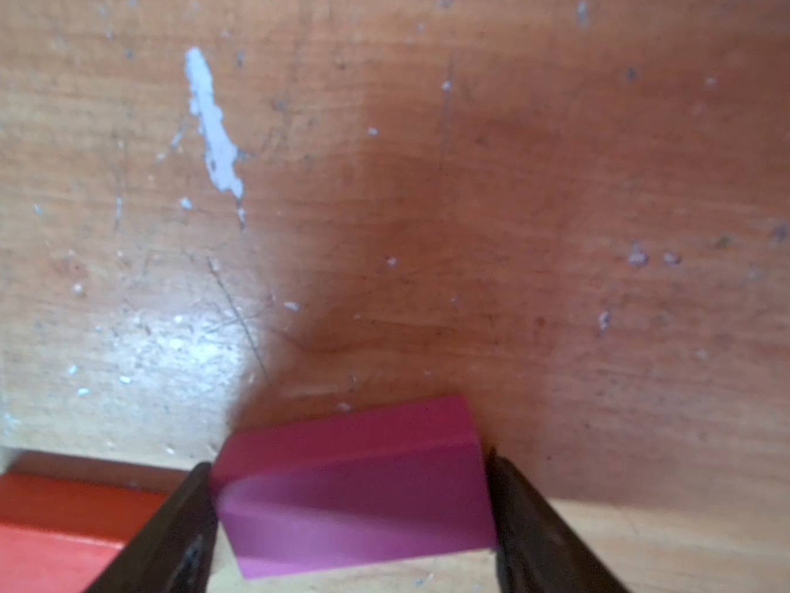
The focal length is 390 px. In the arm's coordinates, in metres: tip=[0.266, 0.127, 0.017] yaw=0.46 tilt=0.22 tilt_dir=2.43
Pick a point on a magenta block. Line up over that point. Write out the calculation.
Magenta block: pixel (350, 499)
Going straight down, the gripper lands at: (356, 483)
Offset right in the picture ≈ -0.001 m
Offset up in the picture ≈ 0.005 m (as if seen from straight overhead; perspective puts the point's pixel below the landing spot)
Picture right, in the arm's axes = (cos(yaw), sin(yaw)) = (cos(0.46), sin(0.46)) = (0.896, 0.444)
Picture up, in the arm's axes = (-sin(yaw), cos(yaw)) = (-0.444, 0.896)
Move = offset right × picture right + offset up × picture up = -0.001 × (0.896, 0.444) + 0.005 × (-0.444, 0.896) = (-0.003, 0.004) m
Goal = tip + move = (0.266, 0.127) + (-0.003, 0.004) = (0.263, 0.131) m
Distance to move = √((-0.003)² + 0.004²) = 0.005 m
Lined up already (within 0.02 m)? 0.005 < 0.02, so yes
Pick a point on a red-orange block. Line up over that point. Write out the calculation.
Red-orange block: pixel (48, 536)
Going straight down, the gripper lands at: (356, 483)
Offset right in the picture ≈ -0.074 m
Offset up in the picture ≈ -0.011 m
Picture right, in the arm's axes = (cos(yaw), sin(yaw)) = (cos(0.46), sin(0.46)) = (0.896, 0.444)
Picture up, in the arm's axes = (-sin(yaw), cos(yaw)) = (-0.444, 0.896)
Move = offset right × picture right + offset up × picture up = -0.074 × (0.896, 0.444) + (-0.011) × (-0.444, 0.896) = (-0.061, -0.043) m
Goal = tip + move = (0.266, 0.127) + (-0.061, -0.043) = (0.205, 0.084) m
Distance to move = √((-0.061)² + (-0.043)²) = 0.075 m
Lined up already (within 0.02 m)? 0.075 ≥ 0.02, so no
